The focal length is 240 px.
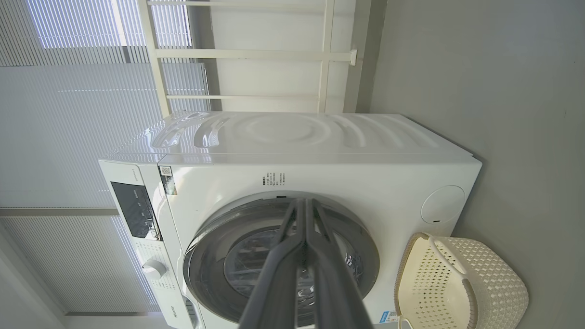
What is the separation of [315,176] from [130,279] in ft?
6.48

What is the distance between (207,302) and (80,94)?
128.6 centimetres

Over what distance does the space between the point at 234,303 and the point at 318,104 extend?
86.0cm

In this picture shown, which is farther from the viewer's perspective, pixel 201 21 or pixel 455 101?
pixel 201 21

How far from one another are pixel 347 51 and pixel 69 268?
2.38 metres

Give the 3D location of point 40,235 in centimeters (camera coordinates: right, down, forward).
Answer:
(-173.6, 49.2, 156.0)

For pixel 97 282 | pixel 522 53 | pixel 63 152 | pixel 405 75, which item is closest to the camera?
pixel 522 53

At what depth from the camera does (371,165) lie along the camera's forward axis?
459 mm

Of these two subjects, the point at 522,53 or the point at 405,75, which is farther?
the point at 405,75

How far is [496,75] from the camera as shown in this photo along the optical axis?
0.45 metres

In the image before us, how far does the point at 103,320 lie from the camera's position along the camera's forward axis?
1.87 meters

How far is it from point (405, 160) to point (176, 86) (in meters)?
1.06

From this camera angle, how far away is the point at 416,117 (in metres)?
0.74

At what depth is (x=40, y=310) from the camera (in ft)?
5.69

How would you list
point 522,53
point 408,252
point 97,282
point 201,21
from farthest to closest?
point 97,282, point 201,21, point 408,252, point 522,53

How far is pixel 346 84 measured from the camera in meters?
1.12

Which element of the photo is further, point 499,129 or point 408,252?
point 408,252

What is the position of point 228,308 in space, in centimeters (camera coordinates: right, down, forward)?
(-16.4, 37.1, 60.1)

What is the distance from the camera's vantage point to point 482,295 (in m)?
0.36

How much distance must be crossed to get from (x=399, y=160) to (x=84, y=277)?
2.36 metres

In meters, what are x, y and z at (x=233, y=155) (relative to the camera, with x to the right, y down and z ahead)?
(-0.120, -0.019, 0.484)

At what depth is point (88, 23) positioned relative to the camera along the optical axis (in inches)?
42.10
